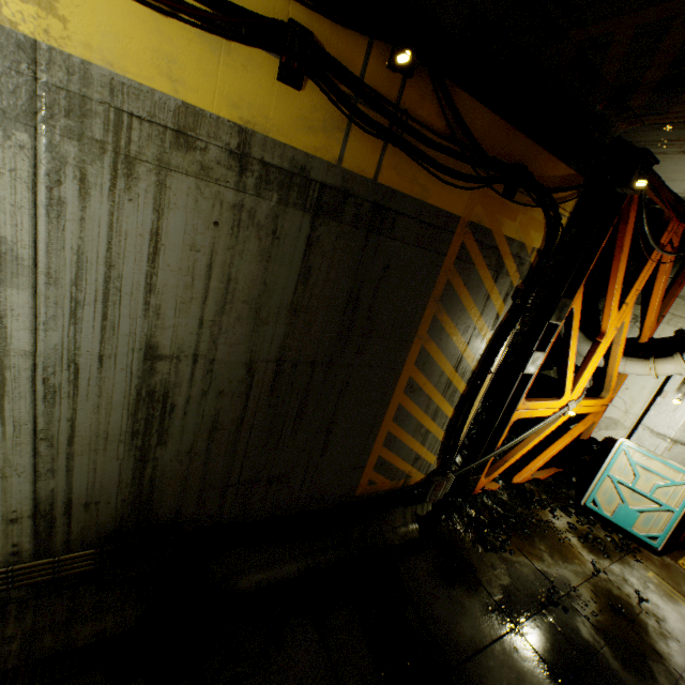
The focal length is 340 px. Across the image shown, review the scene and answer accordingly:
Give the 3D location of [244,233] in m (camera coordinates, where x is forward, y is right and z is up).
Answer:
(3.08, -0.88, 0.98)

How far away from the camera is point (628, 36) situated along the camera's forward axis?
3102 millimetres

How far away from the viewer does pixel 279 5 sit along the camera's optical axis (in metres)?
2.53

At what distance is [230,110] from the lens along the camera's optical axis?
266cm

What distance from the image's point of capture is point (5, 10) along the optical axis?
196 cm

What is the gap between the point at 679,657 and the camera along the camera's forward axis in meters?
5.62

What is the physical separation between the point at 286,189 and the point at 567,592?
810 cm

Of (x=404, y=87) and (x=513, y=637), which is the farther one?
(x=513, y=637)

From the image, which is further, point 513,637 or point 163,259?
point 513,637

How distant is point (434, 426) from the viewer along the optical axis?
580 cm

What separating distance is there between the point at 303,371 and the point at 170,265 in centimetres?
180

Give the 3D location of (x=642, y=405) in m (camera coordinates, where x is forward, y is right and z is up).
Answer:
(8.87, 7.77, -1.62)

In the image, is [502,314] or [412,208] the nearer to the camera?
[412,208]

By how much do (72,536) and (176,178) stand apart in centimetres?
370

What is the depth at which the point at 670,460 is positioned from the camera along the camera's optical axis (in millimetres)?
7961

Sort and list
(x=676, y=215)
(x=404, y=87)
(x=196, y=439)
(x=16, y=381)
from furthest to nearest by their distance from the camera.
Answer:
(x=676, y=215) → (x=196, y=439) → (x=404, y=87) → (x=16, y=381)

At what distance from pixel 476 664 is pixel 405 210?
598 cm

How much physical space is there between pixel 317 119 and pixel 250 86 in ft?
1.92

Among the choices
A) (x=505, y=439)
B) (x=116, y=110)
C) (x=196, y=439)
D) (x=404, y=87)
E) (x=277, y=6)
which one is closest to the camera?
(x=116, y=110)

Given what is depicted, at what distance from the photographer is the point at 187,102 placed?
2514mm

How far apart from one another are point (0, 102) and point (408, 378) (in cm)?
463

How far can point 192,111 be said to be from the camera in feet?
8.36

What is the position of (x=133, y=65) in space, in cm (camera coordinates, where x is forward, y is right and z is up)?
(230, -141, 186)
